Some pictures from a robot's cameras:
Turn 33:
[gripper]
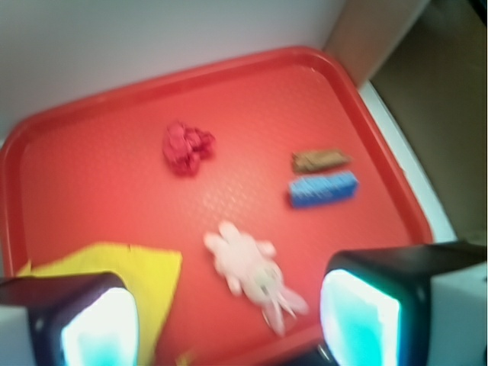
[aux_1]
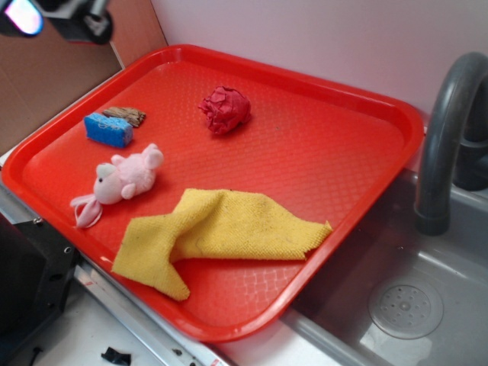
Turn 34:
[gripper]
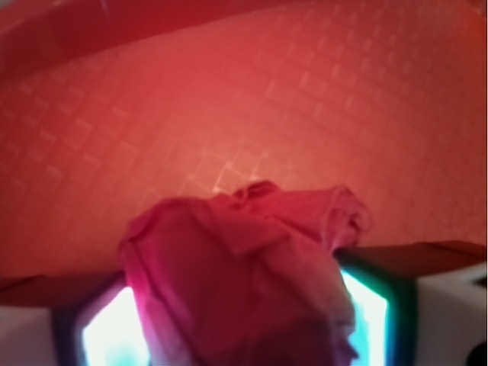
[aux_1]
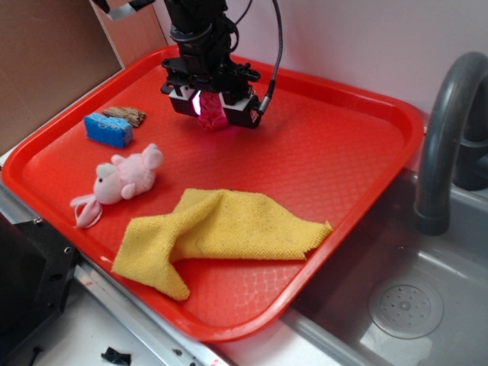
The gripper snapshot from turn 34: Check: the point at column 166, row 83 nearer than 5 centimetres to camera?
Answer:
No
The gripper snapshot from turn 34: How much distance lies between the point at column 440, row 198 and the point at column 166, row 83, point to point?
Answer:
Best guess: 13.8 centimetres.
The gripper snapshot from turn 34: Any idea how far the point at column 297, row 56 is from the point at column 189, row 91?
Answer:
About 5.3 centimetres, straight-line.
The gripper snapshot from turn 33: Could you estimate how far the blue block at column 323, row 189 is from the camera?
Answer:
Depth: 26.7 centimetres.
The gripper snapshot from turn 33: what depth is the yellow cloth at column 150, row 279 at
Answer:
Estimated at 24.8 centimetres.
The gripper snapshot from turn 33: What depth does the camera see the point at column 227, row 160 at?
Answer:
29.1 centimetres from the camera.
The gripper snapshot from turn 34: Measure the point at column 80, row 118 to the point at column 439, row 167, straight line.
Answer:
I'd say 16.6 centimetres.
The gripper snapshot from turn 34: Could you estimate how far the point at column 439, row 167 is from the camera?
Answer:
11.6 centimetres or so.
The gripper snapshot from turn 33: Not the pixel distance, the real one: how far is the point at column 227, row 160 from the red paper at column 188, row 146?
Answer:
Estimated: 4.8 centimetres.
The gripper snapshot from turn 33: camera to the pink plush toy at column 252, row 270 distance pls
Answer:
I'd say 24.1 centimetres.
